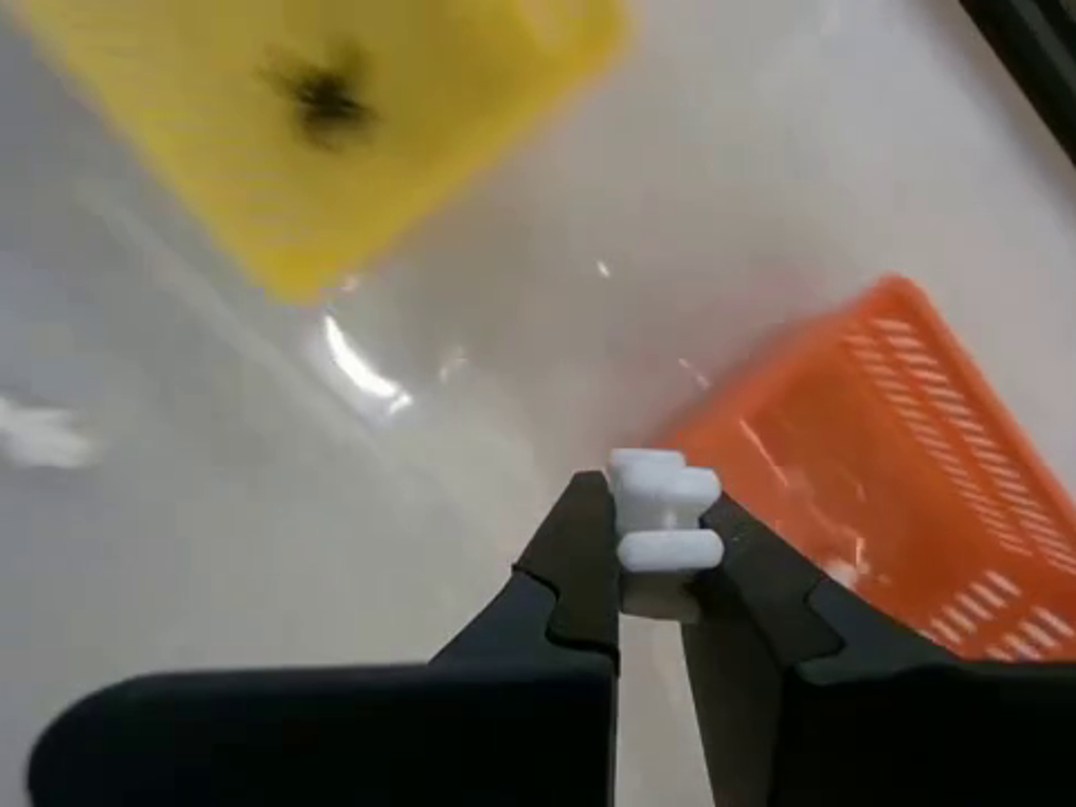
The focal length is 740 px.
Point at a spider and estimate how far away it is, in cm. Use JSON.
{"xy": [332, 113], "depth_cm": 22.5}
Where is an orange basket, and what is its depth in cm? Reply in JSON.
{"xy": [861, 440], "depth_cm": 27.1}
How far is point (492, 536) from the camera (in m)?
0.265
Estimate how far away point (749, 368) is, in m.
0.263
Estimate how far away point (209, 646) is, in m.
0.258
